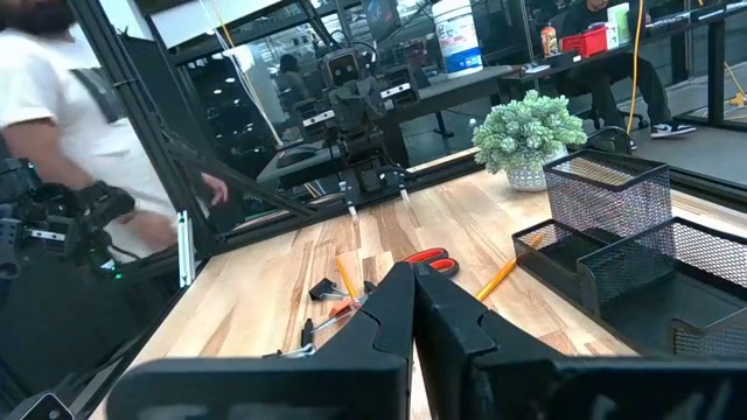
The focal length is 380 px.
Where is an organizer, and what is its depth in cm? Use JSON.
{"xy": [608, 188], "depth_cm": 31.3}
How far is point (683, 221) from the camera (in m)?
0.313
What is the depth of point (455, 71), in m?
1.101
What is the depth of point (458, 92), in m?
1.028
